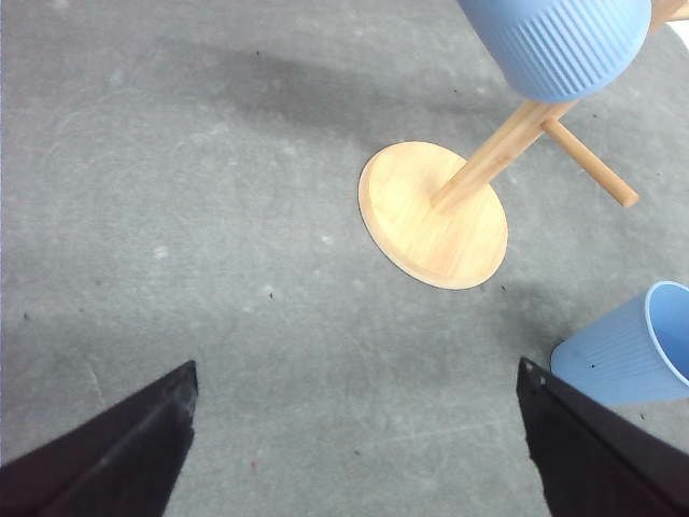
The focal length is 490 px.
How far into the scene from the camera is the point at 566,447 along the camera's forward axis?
10.0 cm

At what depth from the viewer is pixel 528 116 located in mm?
333

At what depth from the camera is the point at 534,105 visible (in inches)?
12.76

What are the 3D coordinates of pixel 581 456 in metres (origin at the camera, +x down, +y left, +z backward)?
(0.038, -0.043, -0.095)

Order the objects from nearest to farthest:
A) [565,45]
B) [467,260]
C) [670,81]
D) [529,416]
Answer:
1. [529,416]
2. [565,45]
3. [467,260]
4. [670,81]

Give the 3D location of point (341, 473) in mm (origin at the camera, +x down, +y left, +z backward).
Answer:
(139, 11, -316)

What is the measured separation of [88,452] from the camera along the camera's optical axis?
0.083 metres

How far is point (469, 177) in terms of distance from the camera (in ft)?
1.305

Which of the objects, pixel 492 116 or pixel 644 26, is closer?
pixel 644 26

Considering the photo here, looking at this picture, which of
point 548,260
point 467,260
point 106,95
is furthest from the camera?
point 548,260

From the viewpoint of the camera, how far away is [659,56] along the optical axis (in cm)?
84.0

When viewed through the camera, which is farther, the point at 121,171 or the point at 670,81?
the point at 670,81

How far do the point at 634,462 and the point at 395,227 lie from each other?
0.338m

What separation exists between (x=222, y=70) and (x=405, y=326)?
274 millimetres

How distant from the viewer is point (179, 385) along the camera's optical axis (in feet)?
0.363

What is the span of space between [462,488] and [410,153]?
0.287 meters

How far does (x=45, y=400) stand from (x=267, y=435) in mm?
126

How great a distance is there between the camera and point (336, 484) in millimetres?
311

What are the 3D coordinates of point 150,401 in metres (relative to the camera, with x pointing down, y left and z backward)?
(0.030, 0.043, -0.103)

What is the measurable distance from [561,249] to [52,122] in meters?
0.460

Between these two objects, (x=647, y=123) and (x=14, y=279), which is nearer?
(x=14, y=279)

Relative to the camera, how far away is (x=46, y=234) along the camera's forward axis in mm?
311

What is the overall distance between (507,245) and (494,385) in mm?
144
